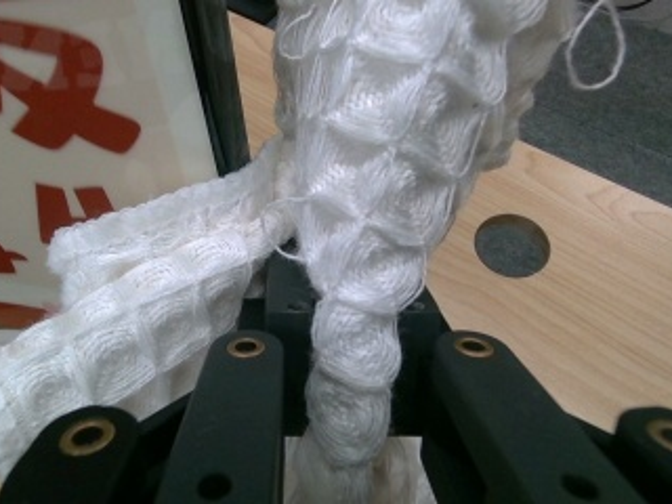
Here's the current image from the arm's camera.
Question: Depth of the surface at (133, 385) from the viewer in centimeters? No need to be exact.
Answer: 9

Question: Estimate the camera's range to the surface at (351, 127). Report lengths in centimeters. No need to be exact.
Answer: 7

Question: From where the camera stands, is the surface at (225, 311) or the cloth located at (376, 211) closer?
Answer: cloth located at (376, 211)

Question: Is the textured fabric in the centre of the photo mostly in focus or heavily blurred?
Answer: Mostly in focus

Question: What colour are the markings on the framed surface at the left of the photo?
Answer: Red

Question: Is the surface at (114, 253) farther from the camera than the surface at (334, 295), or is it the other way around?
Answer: surface at (114, 253)

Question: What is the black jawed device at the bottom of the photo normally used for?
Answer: Gripping and holding objects

